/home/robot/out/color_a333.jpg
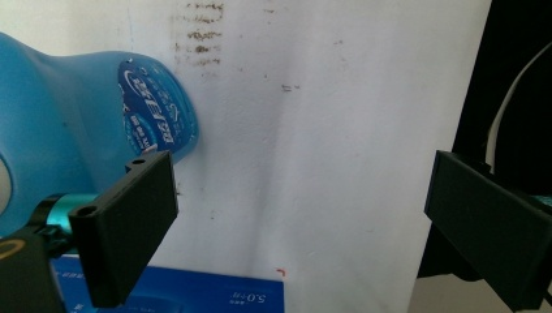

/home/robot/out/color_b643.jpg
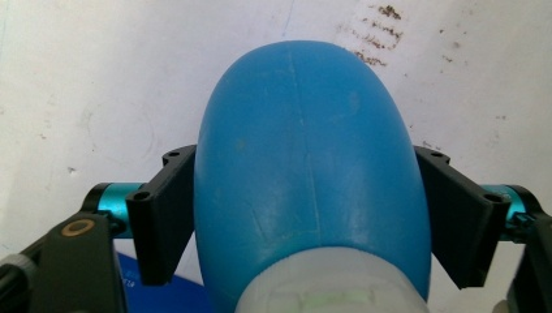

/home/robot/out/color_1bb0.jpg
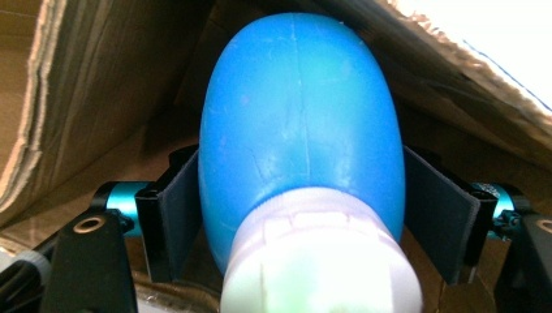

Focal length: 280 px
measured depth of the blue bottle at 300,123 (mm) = 61
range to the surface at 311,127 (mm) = 60
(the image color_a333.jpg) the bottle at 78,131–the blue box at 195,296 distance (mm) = 210
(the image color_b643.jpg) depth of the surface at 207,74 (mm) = 205
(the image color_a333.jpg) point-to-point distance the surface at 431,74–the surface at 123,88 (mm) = 245
